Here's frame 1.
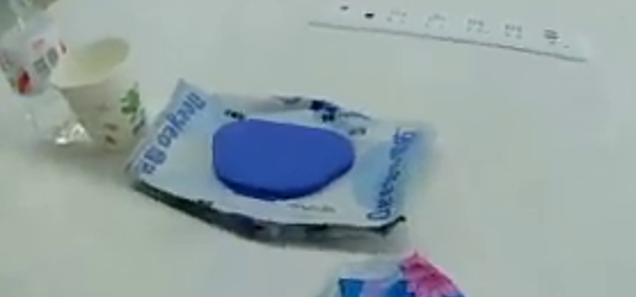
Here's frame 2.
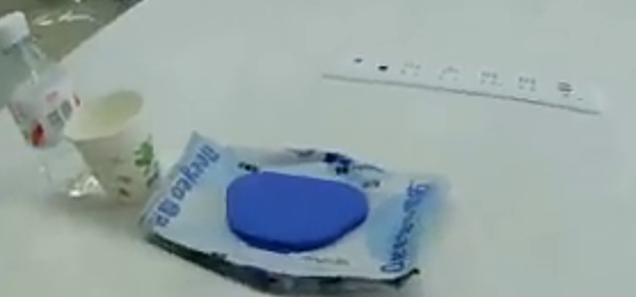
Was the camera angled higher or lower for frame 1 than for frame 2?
lower
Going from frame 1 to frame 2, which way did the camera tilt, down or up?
up
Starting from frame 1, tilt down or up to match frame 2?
up
